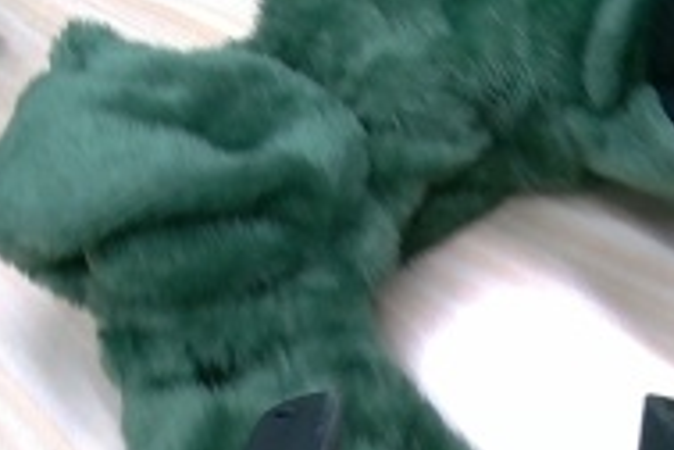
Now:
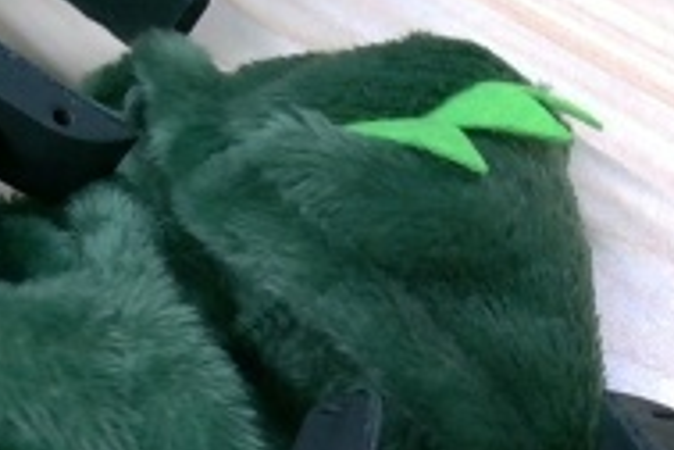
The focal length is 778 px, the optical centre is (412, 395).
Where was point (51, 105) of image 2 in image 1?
moved
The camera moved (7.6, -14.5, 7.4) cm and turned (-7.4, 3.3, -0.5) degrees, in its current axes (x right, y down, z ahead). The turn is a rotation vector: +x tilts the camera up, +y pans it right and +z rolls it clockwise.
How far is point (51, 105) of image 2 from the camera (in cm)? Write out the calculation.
Match in image 1: it moved, so can't triangulate
Estimated depth ≈ 12.4 cm
